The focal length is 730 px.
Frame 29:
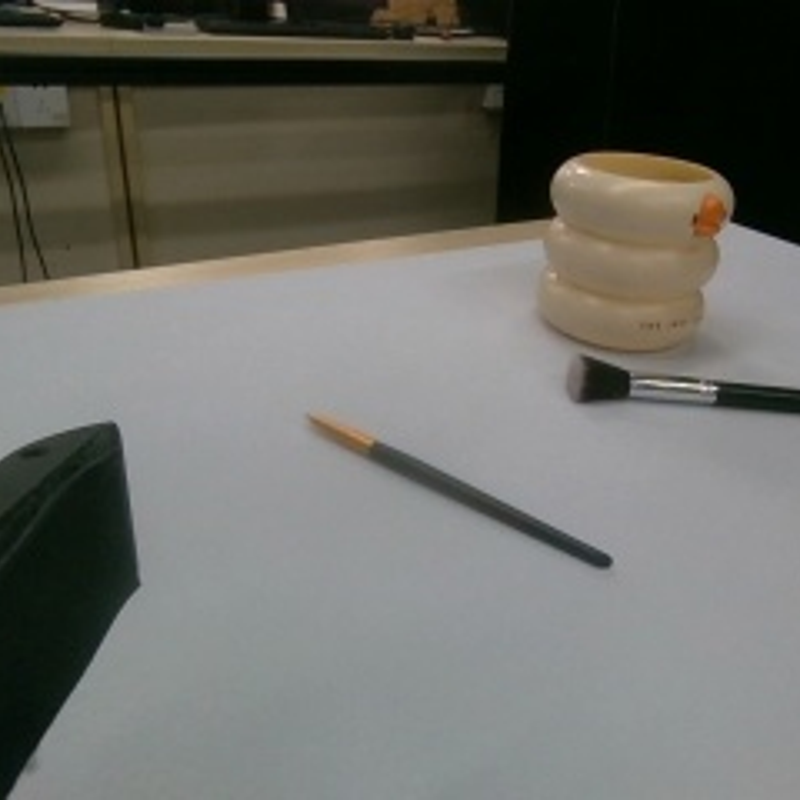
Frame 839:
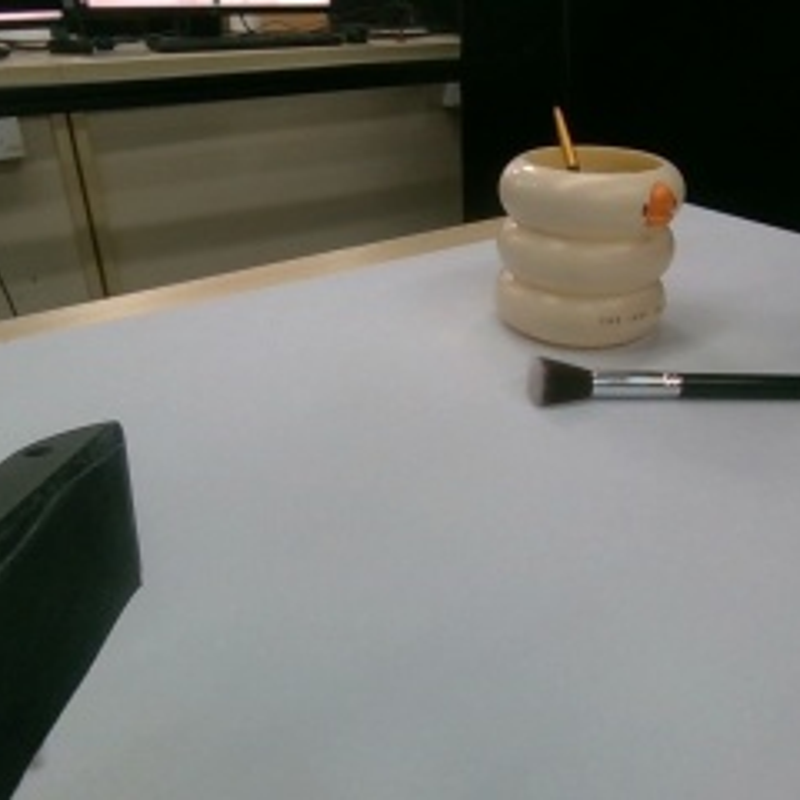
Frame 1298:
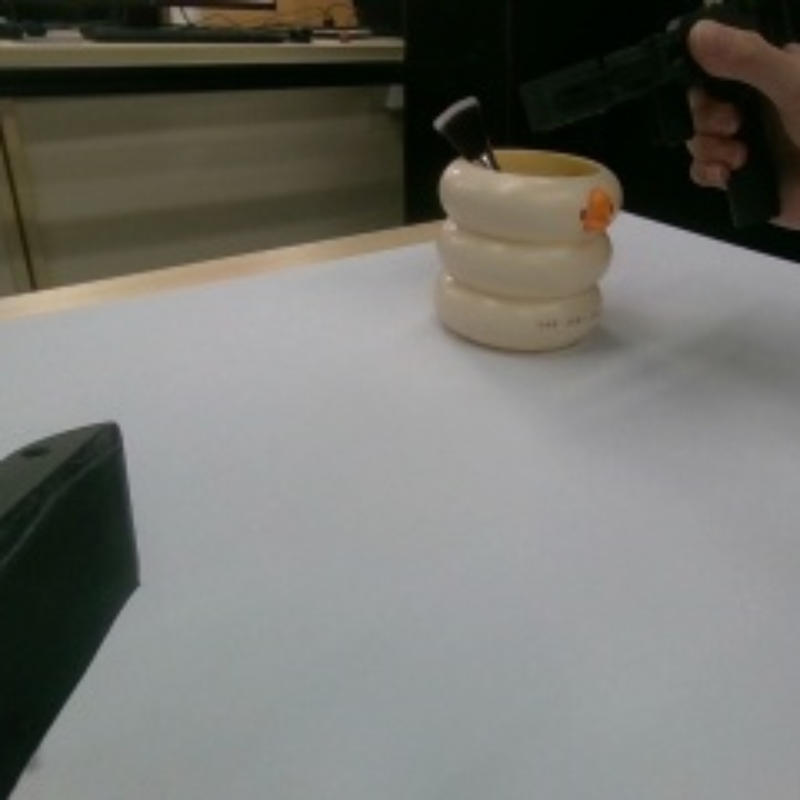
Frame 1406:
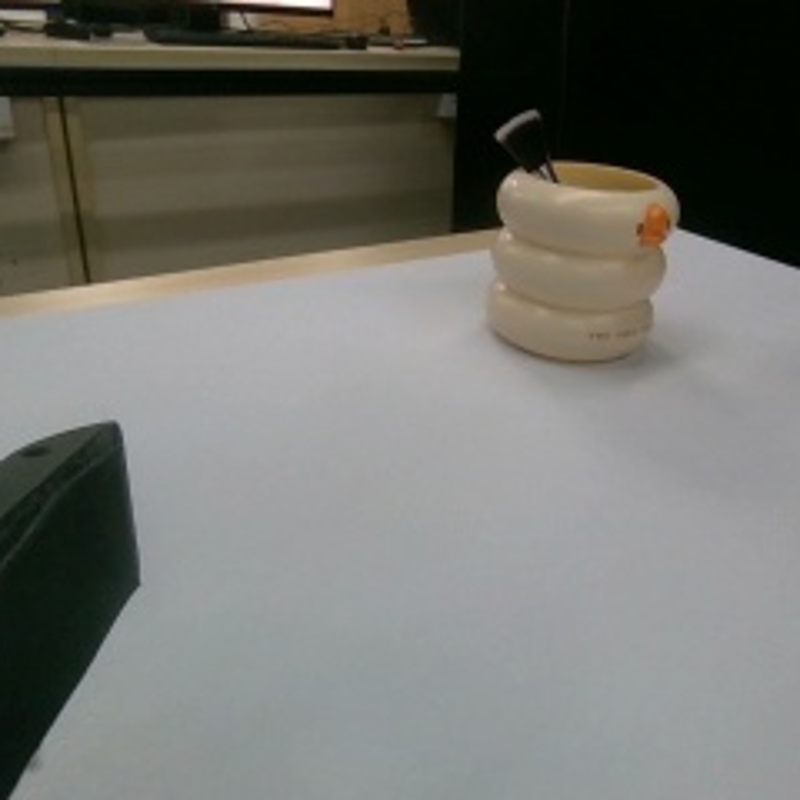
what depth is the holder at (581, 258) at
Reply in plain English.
The camera's distance to the holder at (581, 258) comes out to 39.3 centimeters.

